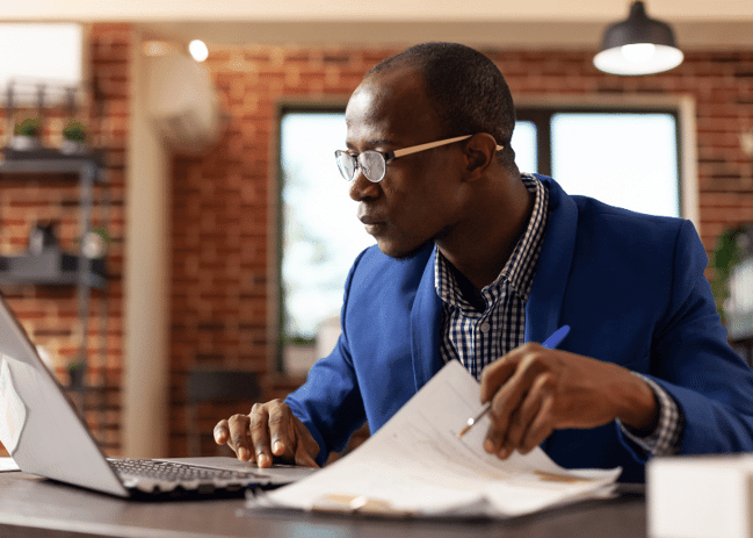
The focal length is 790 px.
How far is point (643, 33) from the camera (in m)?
3.23
